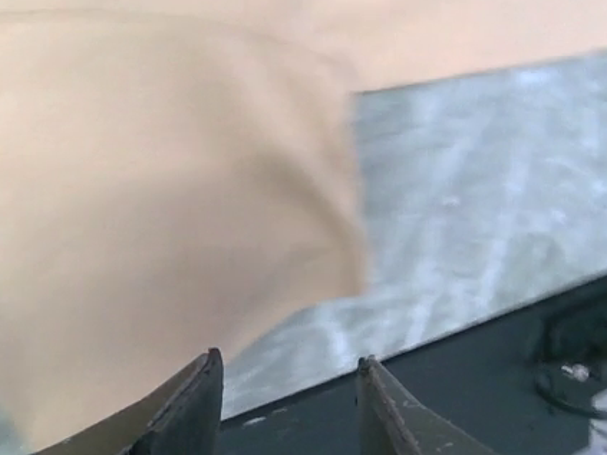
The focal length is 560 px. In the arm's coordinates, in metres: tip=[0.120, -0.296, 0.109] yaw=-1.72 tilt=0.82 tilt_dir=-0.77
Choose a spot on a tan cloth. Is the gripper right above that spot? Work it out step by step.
Tan cloth: pixel (106, 183)
Going straight down, the gripper lands at: (171, 293)
Error right in the picture ≈ -0.023 m
Error up in the picture ≈ 0.045 m
Picture right, in the arm's axes = (cos(yaw), sin(yaw)) = (cos(-1.72), sin(-1.72)) = (-0.149, -0.989)
Picture up, in the arm's axes = (-sin(yaw), cos(yaw)) = (0.989, -0.149)
Move = error right × picture right + error up × picture up = -0.023 × (-0.149, -0.989) + 0.045 × (0.989, -0.149) = (0.048, 0.016) m
Goal = tip + move = (0.120, -0.296) + (0.048, 0.016) = (0.168, -0.280) m
Distance to move = √(0.048² + 0.016²) = 0.051 m
Lined up (within 0.02 m)? 0.051 ≥ 0.02, so no
